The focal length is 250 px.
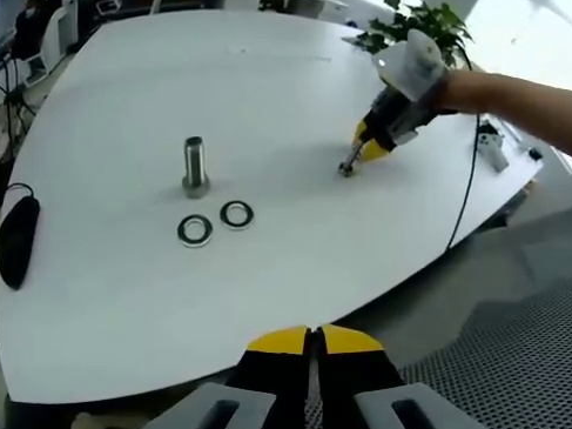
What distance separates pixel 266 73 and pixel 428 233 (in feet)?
1.45

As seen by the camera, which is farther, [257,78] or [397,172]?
[257,78]

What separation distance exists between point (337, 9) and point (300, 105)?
12.590 ft

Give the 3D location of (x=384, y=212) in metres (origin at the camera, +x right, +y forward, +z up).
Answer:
(0.134, 0.320, 0.003)

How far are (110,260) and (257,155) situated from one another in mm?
221

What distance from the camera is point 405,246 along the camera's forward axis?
11.66 inches

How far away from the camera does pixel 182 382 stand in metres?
0.16

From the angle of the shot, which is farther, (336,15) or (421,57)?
(336,15)

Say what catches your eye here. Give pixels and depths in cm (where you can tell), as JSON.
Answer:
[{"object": "upright threaded stud", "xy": [195, 166], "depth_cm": 23.5}, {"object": "dark computer mouse", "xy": [19, 233]}]

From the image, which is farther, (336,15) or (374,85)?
(336,15)

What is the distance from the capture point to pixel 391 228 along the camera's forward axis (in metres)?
0.31

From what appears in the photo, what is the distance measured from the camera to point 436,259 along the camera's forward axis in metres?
0.30

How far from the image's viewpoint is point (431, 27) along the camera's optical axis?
0.65 m

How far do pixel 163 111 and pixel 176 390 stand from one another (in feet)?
1.22

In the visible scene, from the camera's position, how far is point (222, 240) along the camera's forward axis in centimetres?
24.7

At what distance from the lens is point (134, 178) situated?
26.0cm

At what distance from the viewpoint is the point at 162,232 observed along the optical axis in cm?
23.5

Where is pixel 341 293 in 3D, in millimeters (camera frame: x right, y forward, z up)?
(56, 243, -81)
